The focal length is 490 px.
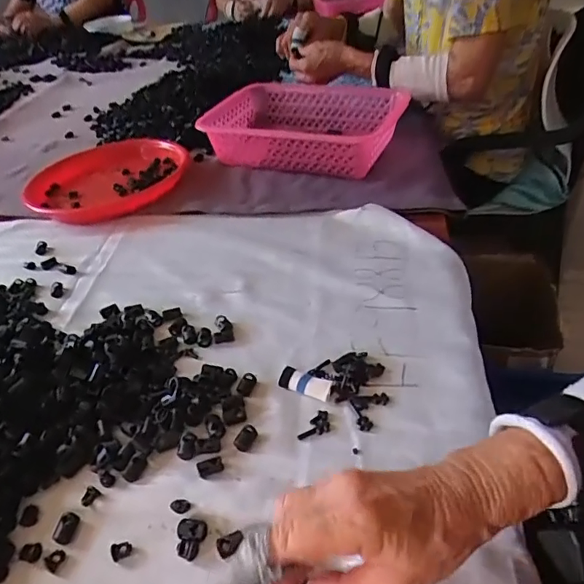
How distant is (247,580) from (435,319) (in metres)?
0.301

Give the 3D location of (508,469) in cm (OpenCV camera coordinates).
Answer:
(11.8, 9.7, 27.0)

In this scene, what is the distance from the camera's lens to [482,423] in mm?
388

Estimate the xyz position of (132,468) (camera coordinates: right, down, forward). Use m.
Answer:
(-0.125, 0.138, 0.387)

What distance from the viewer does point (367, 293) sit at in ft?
1.686

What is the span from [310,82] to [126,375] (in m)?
0.533

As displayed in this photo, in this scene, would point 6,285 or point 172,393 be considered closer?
point 172,393

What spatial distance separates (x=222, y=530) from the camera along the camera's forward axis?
0.352 meters

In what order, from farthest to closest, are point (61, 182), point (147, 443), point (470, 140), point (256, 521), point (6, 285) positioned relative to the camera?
1. point (61, 182)
2. point (470, 140)
3. point (6, 285)
4. point (147, 443)
5. point (256, 521)

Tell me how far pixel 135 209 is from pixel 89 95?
0.530 metres

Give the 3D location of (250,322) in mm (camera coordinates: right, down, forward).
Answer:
(-43, 32, 513)

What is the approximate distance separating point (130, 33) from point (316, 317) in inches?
45.10

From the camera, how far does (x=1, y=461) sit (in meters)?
0.379

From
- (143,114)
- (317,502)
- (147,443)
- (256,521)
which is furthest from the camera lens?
(143,114)

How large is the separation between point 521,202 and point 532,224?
0.347 m

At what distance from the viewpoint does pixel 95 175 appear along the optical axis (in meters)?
0.782

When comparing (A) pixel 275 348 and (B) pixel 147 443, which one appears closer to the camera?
(B) pixel 147 443

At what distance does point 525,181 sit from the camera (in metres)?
0.750

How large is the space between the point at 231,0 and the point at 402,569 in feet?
4.515

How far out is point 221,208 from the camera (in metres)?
0.664

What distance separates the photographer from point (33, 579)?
0.336 metres

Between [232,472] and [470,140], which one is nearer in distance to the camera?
[232,472]

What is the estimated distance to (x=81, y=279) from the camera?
595 mm
